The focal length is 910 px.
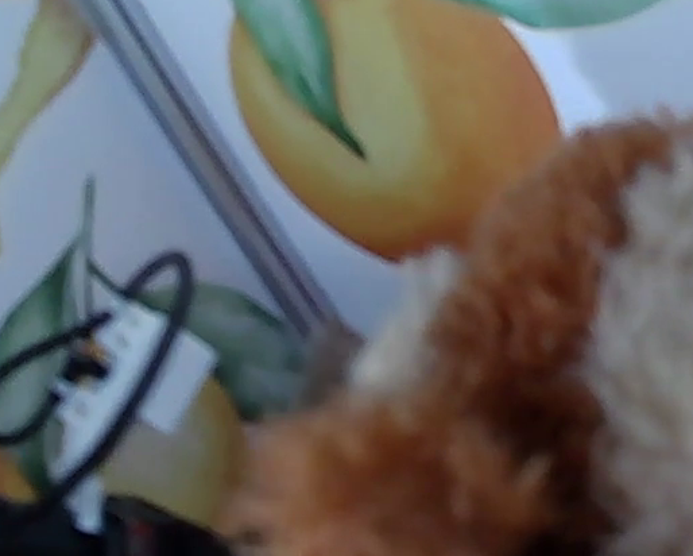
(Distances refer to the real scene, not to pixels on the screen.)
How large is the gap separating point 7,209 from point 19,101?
0.084m

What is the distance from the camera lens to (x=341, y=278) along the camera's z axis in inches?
31.47

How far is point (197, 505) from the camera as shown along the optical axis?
2.461 ft

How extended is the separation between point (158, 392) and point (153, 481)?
1.303 feet

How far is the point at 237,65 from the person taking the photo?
2.243 feet

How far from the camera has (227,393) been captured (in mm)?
785

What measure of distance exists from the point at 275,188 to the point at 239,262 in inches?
3.26

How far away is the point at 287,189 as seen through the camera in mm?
753

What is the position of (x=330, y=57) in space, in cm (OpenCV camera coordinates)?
(-1.1, -15.6, 62.7)

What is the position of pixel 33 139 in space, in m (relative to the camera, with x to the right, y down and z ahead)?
(-0.244, -0.102, 0.661)

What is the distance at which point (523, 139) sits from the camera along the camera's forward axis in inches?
22.90

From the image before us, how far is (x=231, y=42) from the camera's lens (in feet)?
2.201

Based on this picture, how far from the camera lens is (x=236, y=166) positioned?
763 mm

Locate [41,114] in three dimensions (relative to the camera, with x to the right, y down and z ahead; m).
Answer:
(-0.240, -0.124, 0.667)

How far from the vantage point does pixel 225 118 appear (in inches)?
28.92

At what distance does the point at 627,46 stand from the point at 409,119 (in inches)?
7.09
